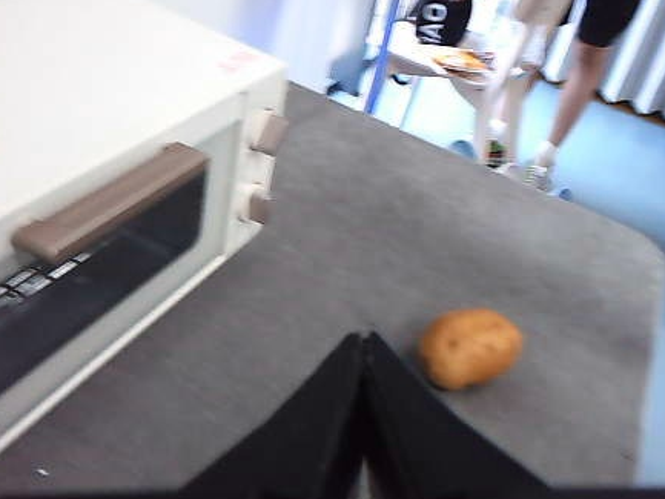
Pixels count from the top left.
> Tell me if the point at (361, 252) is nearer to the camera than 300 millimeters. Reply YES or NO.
NO
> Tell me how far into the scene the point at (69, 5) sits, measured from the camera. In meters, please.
0.558 meters
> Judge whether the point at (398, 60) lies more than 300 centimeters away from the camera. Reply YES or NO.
NO
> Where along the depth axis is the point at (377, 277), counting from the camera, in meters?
0.696 meters
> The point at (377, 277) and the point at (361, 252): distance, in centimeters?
3.8 centimeters
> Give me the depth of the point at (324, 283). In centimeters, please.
67.4 centimeters
